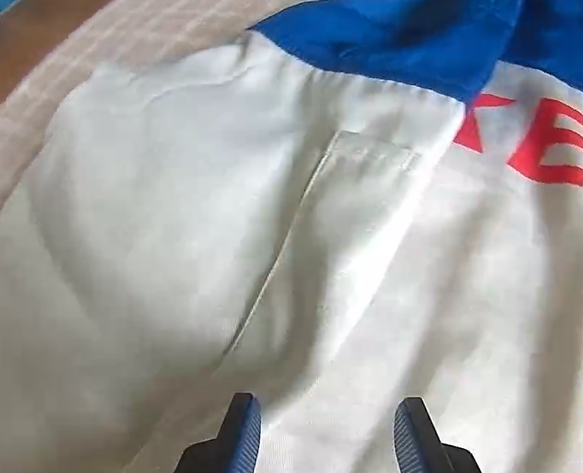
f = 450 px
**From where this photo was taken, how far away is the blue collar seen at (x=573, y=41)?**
23 centimeters

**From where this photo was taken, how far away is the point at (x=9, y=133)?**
33 centimeters

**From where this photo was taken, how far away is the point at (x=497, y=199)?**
19 centimeters

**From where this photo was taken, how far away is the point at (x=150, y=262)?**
21 centimeters

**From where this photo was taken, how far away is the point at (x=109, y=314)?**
20 centimeters

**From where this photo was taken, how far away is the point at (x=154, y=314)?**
19 centimeters

